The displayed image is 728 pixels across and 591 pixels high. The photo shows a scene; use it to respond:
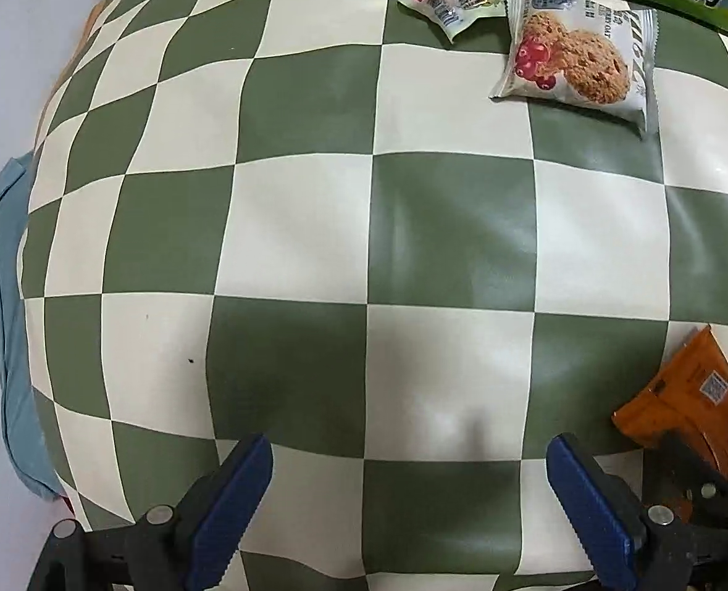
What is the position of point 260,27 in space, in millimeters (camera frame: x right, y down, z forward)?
(-67, -164, 183)

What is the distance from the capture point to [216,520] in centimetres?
7.2

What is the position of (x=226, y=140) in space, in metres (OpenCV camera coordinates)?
(-0.075, -0.083, 0.182)

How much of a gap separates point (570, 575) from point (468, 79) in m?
0.260

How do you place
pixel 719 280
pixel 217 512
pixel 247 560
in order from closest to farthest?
pixel 217 512, pixel 719 280, pixel 247 560

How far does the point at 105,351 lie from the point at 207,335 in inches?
3.08

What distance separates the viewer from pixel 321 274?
0.167 meters

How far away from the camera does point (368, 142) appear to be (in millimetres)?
166

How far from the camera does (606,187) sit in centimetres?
14.3

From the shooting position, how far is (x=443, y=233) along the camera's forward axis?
0.511 ft

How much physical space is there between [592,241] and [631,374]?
0.212ft

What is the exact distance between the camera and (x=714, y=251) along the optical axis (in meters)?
0.126

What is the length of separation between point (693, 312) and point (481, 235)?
0.114 m

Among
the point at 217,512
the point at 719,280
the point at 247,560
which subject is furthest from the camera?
the point at 247,560

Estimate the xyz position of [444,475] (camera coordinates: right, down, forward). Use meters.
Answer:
(0.035, 0.080, 0.154)

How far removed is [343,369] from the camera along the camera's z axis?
16.4 centimetres

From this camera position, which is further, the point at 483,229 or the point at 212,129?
the point at 212,129

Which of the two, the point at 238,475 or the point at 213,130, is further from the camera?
the point at 213,130

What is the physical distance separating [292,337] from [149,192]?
0.124m

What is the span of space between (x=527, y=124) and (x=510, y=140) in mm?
13

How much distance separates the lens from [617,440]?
14.0 centimetres

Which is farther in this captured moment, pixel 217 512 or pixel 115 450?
pixel 115 450

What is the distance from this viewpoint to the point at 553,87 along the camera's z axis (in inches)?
5.64
